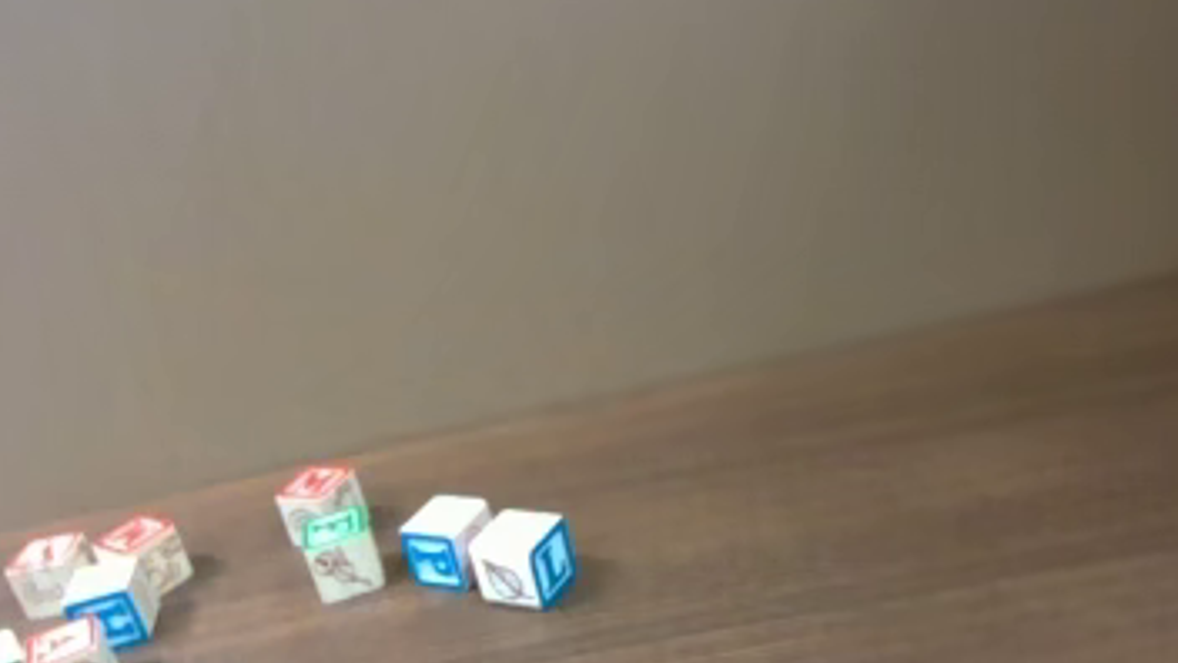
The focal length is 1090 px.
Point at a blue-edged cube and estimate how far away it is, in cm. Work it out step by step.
Position in the image: (450, 524)
Opposite edges: (428, 585), (455, 495)
Span in pixels = √((455 − 428)² + (585 − 495)²) = 94 px
True span ≈ 4.2 cm
Depth = focal length × true span / span in pixels = 1090 × 4.2 / 94 = 48.7 cm
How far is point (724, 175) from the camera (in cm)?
59.2
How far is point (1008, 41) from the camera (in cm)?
57.5
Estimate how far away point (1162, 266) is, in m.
0.636
